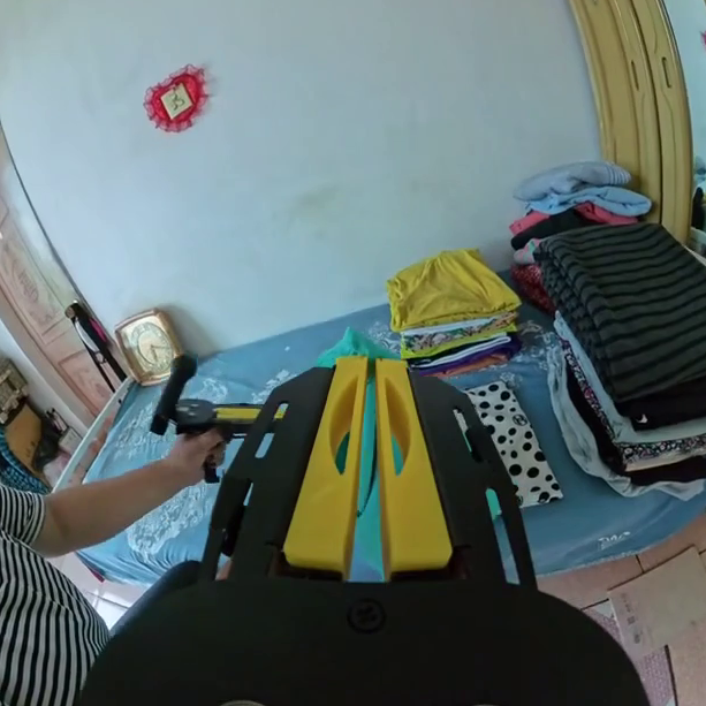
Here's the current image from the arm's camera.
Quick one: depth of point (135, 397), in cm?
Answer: roughly 181.1cm
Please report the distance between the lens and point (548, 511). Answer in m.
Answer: roughly 0.625m
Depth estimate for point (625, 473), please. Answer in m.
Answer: roughly 0.533m
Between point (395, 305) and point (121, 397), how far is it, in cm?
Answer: roughly 181.8cm
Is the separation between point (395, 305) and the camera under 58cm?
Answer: no
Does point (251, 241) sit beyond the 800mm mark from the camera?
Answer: yes
